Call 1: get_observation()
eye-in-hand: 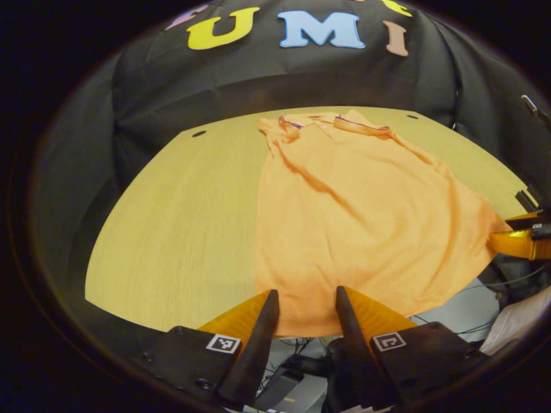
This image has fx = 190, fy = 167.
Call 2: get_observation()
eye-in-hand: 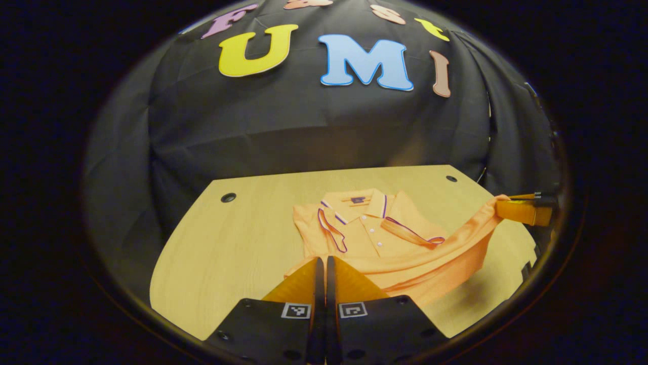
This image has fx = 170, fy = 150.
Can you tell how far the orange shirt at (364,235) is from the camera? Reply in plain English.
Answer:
About 33.0 cm from the camera.
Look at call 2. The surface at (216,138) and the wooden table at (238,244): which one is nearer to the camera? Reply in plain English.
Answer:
It's the wooden table at (238,244).
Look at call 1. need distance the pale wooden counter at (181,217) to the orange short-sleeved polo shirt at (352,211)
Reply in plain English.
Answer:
I'd say 24.0 cm.
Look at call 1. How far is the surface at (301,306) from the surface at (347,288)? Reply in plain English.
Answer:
About 4.3 cm apart.
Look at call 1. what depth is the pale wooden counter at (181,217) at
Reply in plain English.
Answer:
About 25.1 cm.
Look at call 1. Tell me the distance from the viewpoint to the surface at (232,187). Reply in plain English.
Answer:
The camera is 28.6 cm from the surface at (232,187).
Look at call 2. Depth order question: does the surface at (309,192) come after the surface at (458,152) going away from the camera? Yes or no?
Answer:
no
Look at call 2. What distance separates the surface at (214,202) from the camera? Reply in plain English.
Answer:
44.8 cm or so.
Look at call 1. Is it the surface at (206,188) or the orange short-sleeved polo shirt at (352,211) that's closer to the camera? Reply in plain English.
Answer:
I'd say the orange short-sleeved polo shirt at (352,211).
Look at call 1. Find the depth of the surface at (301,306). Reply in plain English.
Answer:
Somewhere near 13.3 cm.
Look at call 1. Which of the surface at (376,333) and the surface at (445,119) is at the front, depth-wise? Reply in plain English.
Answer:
Looks like the surface at (376,333).
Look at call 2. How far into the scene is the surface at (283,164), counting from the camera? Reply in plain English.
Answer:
I'd say 61.7 cm.
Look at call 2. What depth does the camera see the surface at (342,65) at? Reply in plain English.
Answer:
Maybe 43.2 cm.
